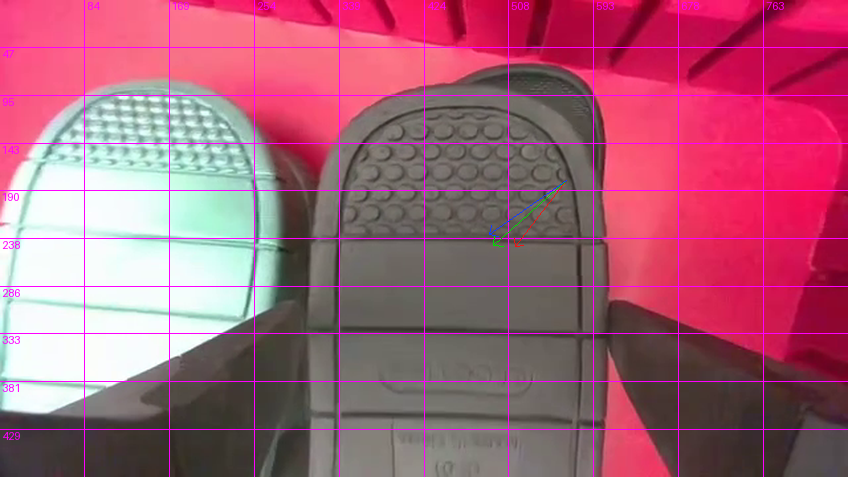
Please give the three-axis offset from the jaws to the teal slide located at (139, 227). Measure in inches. Head 4 inches left, 0 inches up and 2 inches forward.
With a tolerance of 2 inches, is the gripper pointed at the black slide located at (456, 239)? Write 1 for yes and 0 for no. 1
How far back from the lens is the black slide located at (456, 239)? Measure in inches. Roughly 4 inches.
